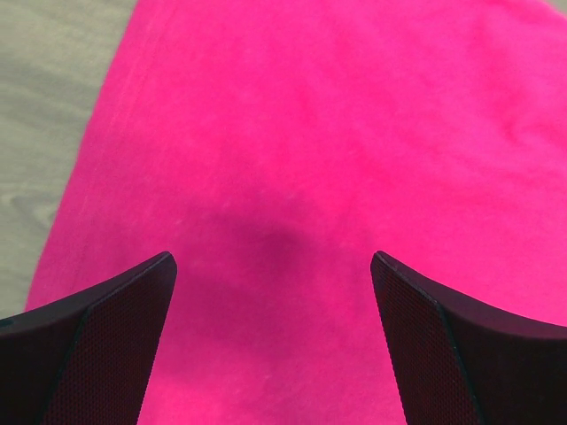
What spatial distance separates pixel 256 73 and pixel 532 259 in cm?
20.2

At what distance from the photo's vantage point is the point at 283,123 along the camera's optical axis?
0.20m

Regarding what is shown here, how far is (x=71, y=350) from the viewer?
3.09 inches

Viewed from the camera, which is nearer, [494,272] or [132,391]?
[132,391]

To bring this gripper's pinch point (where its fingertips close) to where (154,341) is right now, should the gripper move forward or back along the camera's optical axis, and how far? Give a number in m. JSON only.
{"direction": "back", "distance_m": 0.023}

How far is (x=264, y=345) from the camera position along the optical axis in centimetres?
19.8

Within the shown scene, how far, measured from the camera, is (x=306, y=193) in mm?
202

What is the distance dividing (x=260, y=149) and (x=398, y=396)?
16.6cm

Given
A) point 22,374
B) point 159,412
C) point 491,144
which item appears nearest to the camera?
point 22,374

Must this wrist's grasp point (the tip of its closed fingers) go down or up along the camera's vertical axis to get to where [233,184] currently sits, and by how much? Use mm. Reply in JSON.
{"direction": "up", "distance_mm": 37}

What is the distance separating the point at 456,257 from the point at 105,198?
0.682 feet

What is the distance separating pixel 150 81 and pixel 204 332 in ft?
0.48

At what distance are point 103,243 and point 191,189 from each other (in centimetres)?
5.8

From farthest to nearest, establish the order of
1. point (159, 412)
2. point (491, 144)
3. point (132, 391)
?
point (491, 144) → point (159, 412) → point (132, 391)

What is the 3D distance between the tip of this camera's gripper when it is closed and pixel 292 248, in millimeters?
52

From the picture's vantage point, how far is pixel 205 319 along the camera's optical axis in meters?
0.20

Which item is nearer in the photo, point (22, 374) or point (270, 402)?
point (22, 374)

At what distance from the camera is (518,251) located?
211 millimetres

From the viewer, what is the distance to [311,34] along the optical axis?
206 mm

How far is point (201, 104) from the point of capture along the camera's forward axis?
20.0 cm

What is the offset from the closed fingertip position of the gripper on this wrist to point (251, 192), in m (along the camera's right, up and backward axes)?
(-0.014, 0.033, -0.050)

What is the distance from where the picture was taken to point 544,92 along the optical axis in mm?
216

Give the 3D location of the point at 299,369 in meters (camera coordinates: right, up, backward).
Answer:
(0.008, -0.088, -0.199)

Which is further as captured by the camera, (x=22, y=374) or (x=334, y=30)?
(x=334, y=30)

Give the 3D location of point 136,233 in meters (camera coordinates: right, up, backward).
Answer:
(-0.084, -0.009, -0.194)

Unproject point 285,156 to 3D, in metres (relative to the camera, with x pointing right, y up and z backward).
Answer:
(0.000, 0.035, -0.202)

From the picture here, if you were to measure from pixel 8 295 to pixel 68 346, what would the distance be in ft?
0.50
